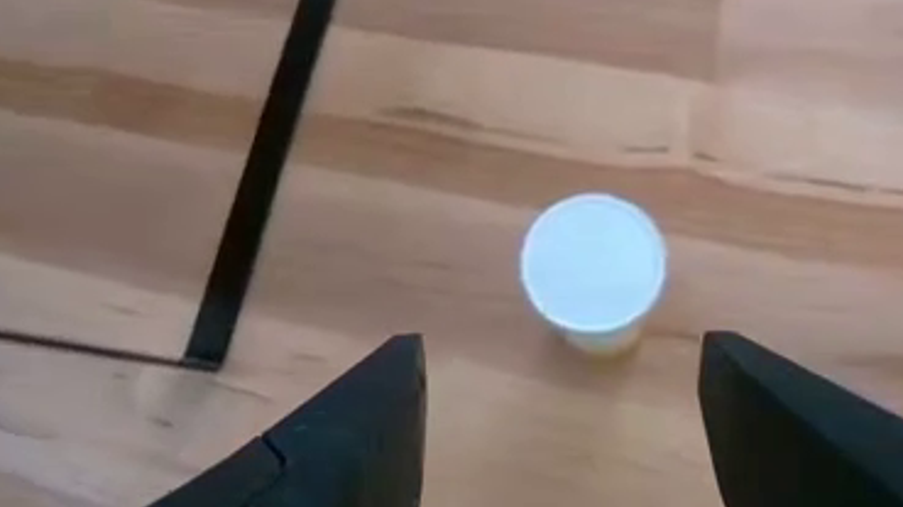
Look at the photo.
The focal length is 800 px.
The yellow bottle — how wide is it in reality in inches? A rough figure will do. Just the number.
1
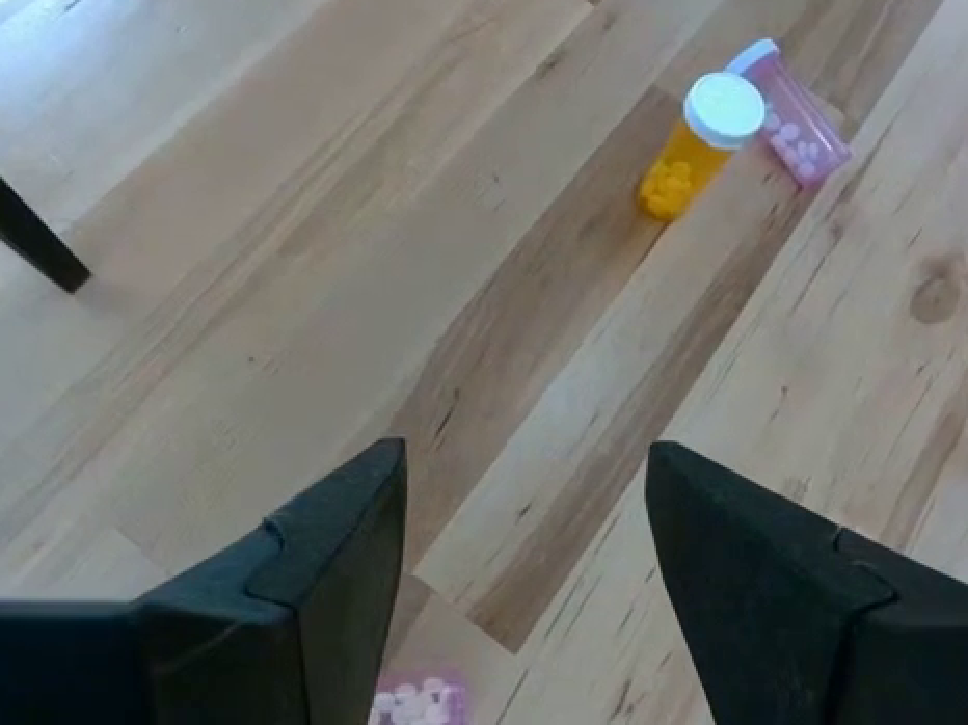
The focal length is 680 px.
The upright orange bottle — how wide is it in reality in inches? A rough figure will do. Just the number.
1
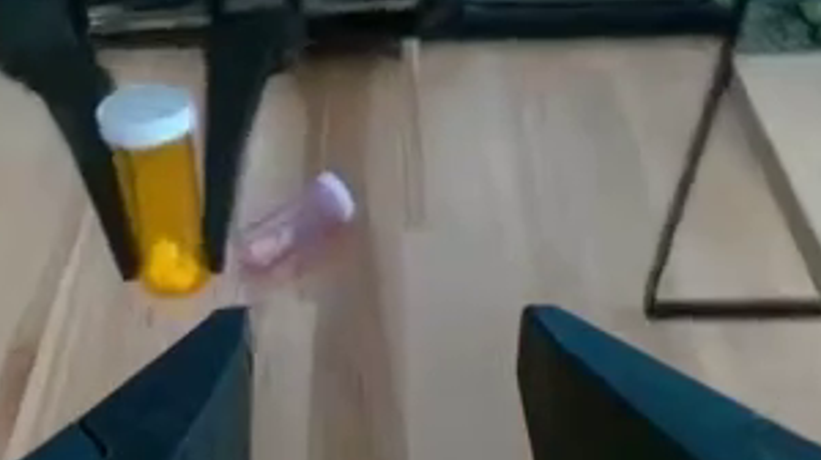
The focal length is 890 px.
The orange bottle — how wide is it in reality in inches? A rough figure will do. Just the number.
1
